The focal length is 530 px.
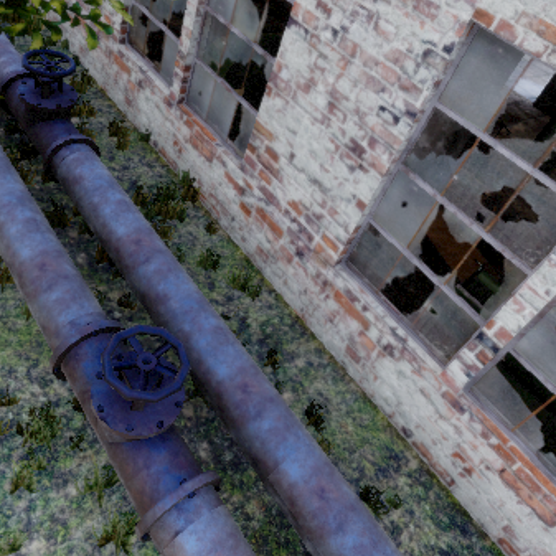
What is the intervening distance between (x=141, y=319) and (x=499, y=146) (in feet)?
14.6

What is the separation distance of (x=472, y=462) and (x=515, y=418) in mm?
1663

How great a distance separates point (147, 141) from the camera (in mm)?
8994

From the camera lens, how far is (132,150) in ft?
28.7

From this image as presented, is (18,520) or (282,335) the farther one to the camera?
(282,335)

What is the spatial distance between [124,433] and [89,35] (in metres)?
2.82

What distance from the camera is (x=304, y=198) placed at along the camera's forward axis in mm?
6625

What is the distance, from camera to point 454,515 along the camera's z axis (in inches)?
245

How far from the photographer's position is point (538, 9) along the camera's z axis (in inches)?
160

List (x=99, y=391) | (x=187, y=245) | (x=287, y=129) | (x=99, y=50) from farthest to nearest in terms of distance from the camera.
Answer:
(x=99, y=50) → (x=187, y=245) → (x=287, y=129) → (x=99, y=391)

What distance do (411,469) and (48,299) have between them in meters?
4.46

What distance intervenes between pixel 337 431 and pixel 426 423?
1016 millimetres

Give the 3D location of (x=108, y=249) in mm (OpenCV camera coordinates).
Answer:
(-1923, -333, 5822)

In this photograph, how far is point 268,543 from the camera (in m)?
5.35

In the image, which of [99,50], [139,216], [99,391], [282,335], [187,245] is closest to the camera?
[99,391]

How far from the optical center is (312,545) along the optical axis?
4432mm

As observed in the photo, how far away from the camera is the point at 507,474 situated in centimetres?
574

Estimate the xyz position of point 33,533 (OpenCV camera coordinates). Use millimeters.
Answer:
(-2161, 2223, 4741)

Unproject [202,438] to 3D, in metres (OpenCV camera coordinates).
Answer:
(-0.84, 1.69, 5.83)

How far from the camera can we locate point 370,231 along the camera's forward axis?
9112 mm

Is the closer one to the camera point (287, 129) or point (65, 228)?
point (287, 129)

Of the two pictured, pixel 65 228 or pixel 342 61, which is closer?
pixel 342 61

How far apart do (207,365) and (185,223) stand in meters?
3.46
